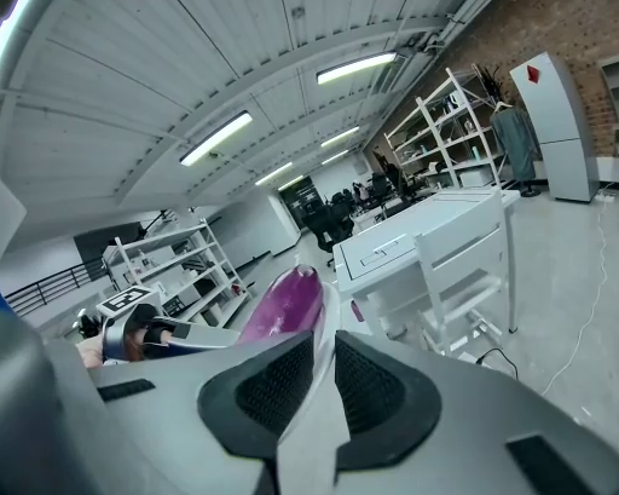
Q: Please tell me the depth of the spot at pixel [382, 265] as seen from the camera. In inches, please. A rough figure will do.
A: 22
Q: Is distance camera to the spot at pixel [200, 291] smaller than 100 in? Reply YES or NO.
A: NO
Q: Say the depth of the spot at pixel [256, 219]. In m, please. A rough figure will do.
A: 5.36
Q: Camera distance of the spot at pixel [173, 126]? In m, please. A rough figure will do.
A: 1.78
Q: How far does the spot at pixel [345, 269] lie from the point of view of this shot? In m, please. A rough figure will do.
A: 0.70
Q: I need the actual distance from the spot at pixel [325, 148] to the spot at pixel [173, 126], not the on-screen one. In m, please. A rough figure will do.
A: 4.14
